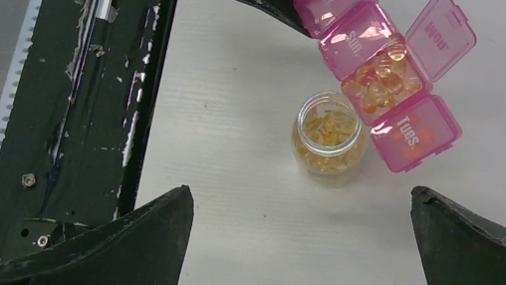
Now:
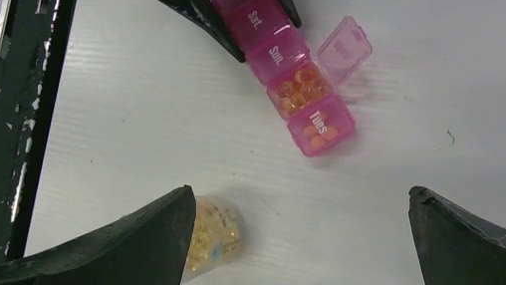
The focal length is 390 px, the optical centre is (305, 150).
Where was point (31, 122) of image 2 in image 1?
[142, 74]
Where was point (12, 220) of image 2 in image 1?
[124, 165]
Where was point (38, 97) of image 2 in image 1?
[148, 53]
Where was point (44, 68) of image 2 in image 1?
[154, 28]
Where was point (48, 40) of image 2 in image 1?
[157, 5]
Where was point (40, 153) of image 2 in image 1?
[151, 103]
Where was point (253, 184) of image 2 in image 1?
hidden
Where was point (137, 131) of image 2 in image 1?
[250, 77]
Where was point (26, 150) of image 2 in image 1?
[137, 100]
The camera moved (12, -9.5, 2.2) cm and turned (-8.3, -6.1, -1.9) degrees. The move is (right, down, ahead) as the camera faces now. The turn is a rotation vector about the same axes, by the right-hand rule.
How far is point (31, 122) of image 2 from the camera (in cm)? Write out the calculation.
In image 1: (142, 74)
Lens distortion: small
Without the rotation = (142, 74) rotated by (8.3, 6.1, 1.9) degrees = (187, 13)
Parallax in x = 187 - 31 = 156 px
Pixels from centre = 187 - 305 = -118 px
Depth = (focal length × move right - pixels from centre × move ahead) / parallax = (390 × 12 - (-118) × 2.2) / 156 = (4680 - (-259.6)) / 156 = 4939.6 / 156 = 31.7 cm
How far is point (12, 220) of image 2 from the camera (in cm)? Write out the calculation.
In image 1: (124, 165)
Lens distortion: small
Without the rotation = (124, 165) rotated by (8.3, 6.1, 1.9) degrees = (172, 104)
Parallax in x = 172 - 12 = 160 px
Pixels from centre = 172 - 305 = -133 px
Depth = (focal length × move right - pixels from centre × move ahead) / parallax = (390 × 12 - (-133) × 2.2) / 160 = (4680 - (-292.6)) / 160 = 4972.6 / 160 = 31.1 cm
